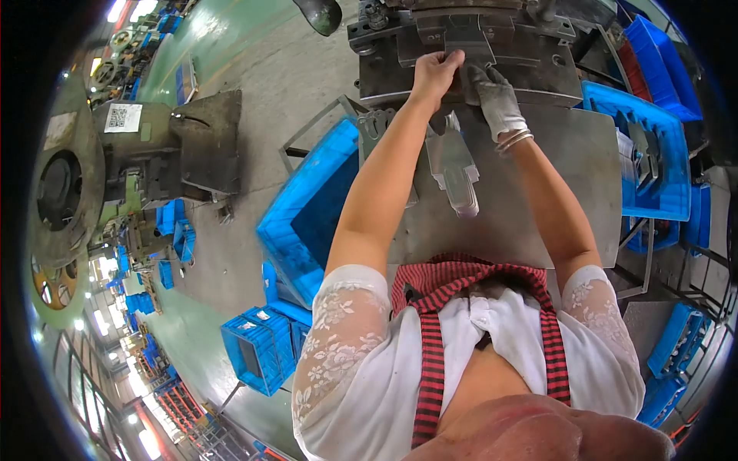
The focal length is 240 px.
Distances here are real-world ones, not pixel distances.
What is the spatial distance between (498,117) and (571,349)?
0.28 m

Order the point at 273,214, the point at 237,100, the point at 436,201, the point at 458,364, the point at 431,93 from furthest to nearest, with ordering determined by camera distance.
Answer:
the point at 237,100, the point at 273,214, the point at 436,201, the point at 431,93, the point at 458,364

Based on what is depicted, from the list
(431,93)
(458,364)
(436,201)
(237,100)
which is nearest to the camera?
(458,364)

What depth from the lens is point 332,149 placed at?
590 mm

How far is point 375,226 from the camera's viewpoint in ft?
0.93

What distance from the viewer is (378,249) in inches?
11.26

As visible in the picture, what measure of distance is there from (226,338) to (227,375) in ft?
7.84

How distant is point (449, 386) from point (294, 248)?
2.288ft

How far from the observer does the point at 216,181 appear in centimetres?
138.4

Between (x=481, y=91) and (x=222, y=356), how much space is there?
3.50m

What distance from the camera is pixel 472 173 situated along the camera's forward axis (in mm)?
394

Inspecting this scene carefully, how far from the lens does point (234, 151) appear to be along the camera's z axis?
146.7cm

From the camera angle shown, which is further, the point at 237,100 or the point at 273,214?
the point at 237,100

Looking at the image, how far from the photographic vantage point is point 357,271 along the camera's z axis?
9.52 inches

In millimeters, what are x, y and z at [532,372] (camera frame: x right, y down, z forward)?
(130, 118, 153)

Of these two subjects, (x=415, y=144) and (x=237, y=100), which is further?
(x=237, y=100)

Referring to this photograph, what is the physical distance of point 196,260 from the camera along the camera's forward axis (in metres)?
2.00

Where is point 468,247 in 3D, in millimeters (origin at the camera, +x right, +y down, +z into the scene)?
(178, 17, 483)

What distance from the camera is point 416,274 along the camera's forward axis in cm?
46.8

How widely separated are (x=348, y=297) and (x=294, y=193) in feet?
1.66

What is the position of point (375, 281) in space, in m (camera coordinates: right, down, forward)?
(-0.011, 0.045, 0.243)

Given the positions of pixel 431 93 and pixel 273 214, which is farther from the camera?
pixel 273 214

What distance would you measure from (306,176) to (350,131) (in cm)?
17.2
